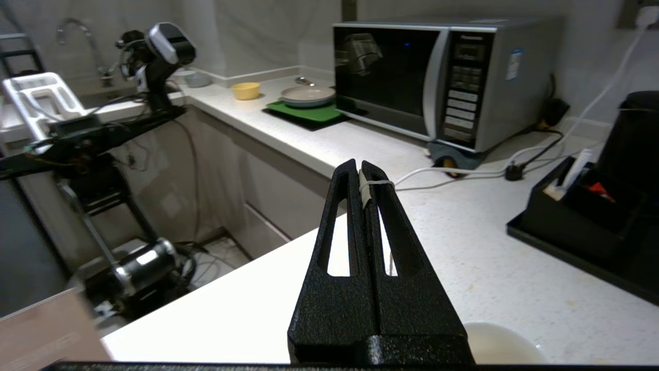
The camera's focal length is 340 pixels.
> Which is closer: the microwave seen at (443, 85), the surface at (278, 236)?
The microwave seen at (443, 85) is the nearer one.
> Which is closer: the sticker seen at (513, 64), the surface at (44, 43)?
The sticker seen at (513, 64) is the nearer one.
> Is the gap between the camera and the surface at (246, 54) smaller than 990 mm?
no
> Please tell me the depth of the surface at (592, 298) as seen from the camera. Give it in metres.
0.430 m.
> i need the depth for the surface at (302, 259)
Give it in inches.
Roughly 20.3 in.
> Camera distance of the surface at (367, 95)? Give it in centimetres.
The surface at (367, 95) sits about 92.5 cm away.
